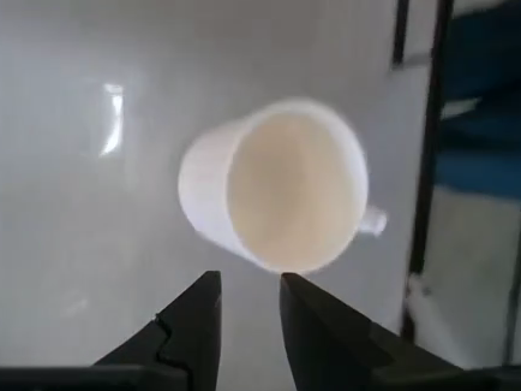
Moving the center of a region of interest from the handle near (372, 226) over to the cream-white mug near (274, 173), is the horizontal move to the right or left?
left

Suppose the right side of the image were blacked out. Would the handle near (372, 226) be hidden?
yes

